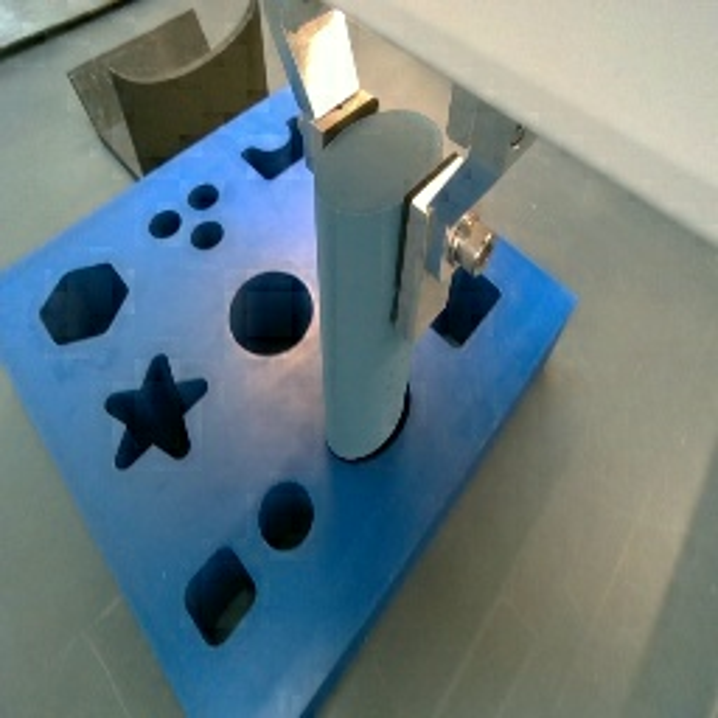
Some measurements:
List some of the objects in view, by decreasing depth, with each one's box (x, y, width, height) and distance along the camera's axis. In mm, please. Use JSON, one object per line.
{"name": "gray curved block", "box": [70, 0, 196, 177], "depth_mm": 303}
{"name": "blue shape sorter board", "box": [0, 90, 575, 628], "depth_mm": 214}

